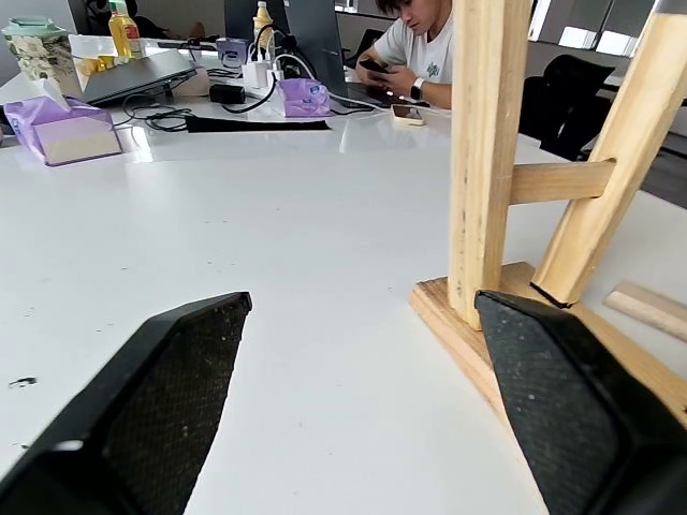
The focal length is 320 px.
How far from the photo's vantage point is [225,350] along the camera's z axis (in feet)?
0.28

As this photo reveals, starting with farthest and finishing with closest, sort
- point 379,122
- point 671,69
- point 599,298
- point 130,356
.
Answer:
point 379,122, point 599,298, point 671,69, point 130,356

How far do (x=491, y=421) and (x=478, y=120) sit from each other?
0.18 metres

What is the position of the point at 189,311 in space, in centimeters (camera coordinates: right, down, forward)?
(-3.8, 0.8, 7.5)

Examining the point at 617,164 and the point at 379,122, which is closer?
the point at 617,164

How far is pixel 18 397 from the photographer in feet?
0.65

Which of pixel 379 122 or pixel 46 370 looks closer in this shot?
pixel 46 370

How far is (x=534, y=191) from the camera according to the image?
0.683 ft

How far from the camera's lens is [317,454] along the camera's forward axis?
185 mm

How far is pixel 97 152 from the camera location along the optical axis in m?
0.48

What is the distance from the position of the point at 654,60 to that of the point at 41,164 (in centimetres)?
67.5

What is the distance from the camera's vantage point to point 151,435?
0.188ft

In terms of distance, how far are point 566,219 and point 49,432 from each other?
29.9 centimetres

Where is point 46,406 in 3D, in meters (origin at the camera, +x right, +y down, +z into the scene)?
(-0.186, 0.077, 0.195)

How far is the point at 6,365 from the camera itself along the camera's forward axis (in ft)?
0.70

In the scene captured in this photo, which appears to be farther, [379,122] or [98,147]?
[379,122]

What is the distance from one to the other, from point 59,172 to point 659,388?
0.68 metres

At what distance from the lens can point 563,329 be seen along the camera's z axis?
0.217 feet

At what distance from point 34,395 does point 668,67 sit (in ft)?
1.38

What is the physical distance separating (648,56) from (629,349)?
0.634ft

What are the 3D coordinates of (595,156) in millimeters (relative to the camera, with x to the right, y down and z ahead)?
(167, -85, 225)

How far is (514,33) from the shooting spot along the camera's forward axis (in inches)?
6.15

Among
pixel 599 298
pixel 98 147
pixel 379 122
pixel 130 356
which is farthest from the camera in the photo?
pixel 379 122
